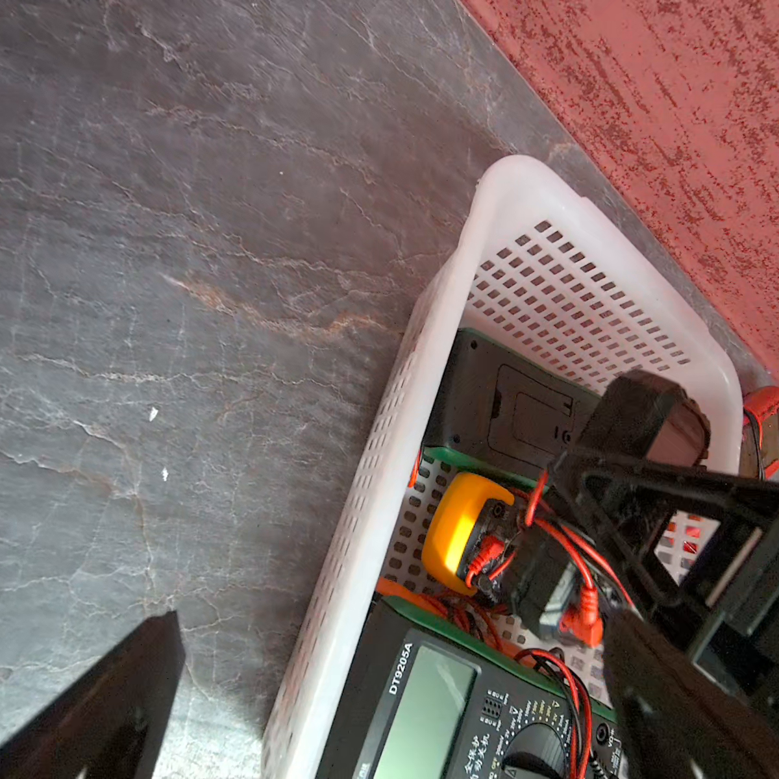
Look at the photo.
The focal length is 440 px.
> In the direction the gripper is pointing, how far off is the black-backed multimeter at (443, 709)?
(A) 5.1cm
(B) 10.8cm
A
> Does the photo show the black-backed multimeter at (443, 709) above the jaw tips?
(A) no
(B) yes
A
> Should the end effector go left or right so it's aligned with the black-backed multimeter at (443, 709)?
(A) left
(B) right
B
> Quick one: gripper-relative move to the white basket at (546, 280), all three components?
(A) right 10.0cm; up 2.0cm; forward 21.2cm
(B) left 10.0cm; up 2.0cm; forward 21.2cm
A
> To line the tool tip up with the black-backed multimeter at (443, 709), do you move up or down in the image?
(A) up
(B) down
B
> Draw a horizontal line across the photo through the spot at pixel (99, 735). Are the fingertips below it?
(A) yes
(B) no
B
